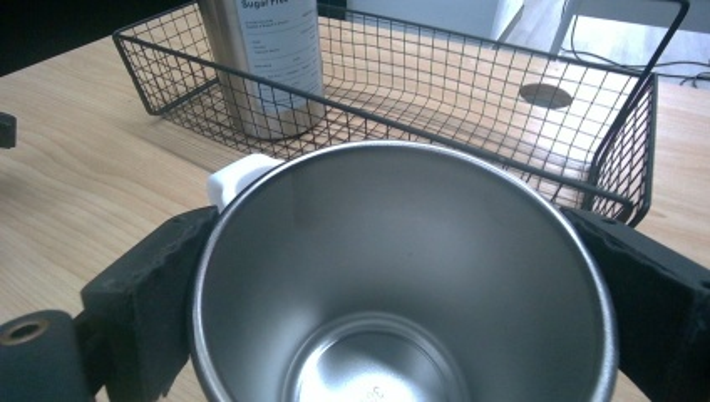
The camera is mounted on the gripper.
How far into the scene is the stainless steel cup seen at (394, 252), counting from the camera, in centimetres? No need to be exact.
approximately 11 centimetres
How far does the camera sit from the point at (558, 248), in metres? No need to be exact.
approximately 0.08 metres
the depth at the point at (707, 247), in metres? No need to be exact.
approximately 0.23 metres
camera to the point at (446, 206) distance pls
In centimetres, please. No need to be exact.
approximately 10 centimetres
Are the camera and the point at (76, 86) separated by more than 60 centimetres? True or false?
false
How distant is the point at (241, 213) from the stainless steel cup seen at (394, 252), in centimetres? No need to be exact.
approximately 5 centimetres
